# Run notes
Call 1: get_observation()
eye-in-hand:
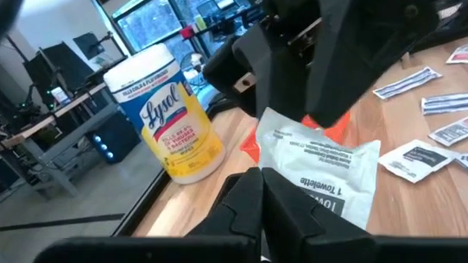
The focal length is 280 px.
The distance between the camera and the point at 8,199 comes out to 429 cm.
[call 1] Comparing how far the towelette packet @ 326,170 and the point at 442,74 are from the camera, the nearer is the towelette packet @ 326,170.
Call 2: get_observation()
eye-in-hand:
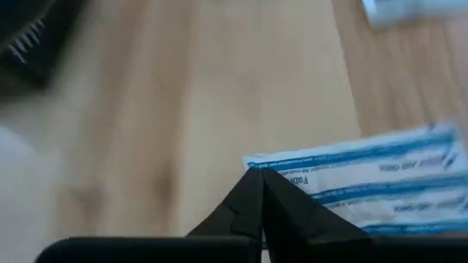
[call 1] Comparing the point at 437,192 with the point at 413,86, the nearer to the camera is the point at 437,192.
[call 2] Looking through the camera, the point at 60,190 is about 17 cm away.
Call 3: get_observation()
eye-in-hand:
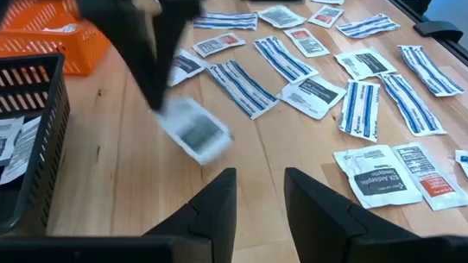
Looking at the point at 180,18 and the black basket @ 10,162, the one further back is the black basket @ 10,162.
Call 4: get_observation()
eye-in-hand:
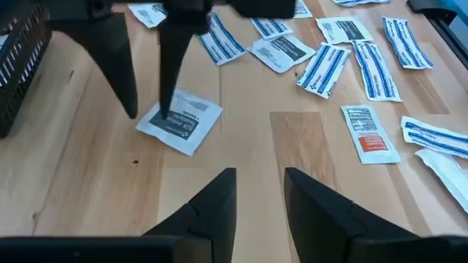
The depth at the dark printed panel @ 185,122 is 24 cm.
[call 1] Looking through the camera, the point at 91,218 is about 257 cm away.
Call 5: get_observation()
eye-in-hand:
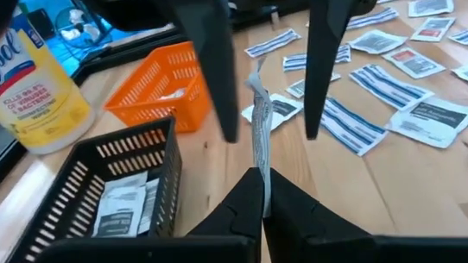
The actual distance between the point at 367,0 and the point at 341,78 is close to 20 cm.
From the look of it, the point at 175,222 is 24 cm from the camera.
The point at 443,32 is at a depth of 34 cm.
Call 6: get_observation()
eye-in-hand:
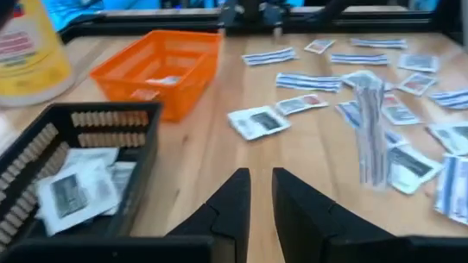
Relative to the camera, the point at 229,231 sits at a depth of 6 cm.
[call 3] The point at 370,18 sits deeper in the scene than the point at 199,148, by 19 cm.
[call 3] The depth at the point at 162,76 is 19 cm.
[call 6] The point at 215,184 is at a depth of 25 cm.
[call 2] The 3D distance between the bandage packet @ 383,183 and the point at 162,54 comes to 16 cm.
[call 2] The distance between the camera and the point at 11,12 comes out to 19 cm.
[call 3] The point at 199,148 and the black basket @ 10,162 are 15 cm apart.
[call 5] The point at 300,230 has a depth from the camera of 6 cm.
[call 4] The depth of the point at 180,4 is 17 cm.
